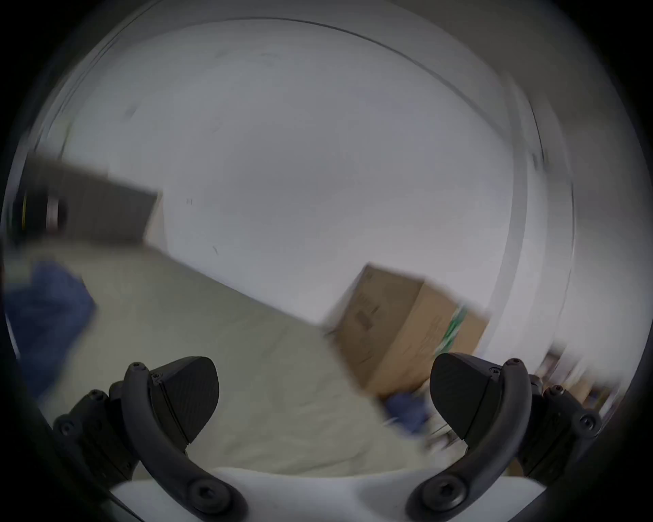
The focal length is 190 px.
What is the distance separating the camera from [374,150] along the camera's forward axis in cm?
119.2

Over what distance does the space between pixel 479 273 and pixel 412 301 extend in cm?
135.5

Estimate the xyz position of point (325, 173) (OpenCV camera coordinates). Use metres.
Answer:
(-0.009, -0.568, 1.162)

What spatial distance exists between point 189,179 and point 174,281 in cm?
73.4

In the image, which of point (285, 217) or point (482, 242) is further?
point (482, 242)

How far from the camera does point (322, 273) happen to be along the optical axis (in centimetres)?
121.6

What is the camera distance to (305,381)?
0.584 m

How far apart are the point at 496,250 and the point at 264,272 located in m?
2.127

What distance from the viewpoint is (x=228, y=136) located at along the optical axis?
1036mm

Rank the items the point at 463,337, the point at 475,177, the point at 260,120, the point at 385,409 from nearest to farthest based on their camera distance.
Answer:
the point at 385,409
the point at 463,337
the point at 260,120
the point at 475,177

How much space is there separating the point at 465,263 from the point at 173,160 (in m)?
2.457

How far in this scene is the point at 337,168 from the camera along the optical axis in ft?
3.835

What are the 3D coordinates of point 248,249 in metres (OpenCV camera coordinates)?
(-0.481, -0.075, 1.132)

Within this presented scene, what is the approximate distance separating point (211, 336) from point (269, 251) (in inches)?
26.84

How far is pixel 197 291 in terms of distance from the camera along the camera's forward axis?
0.798m

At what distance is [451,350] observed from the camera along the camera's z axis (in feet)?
2.265

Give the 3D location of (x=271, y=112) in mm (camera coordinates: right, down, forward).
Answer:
(-388, -1048, 1064)

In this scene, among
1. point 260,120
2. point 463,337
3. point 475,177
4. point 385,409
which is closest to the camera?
point 385,409

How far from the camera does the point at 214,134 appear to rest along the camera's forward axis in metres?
1.017

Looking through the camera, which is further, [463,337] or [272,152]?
[272,152]

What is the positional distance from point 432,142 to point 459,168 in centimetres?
33.9

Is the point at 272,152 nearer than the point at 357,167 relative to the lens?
Yes

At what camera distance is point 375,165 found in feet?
3.946
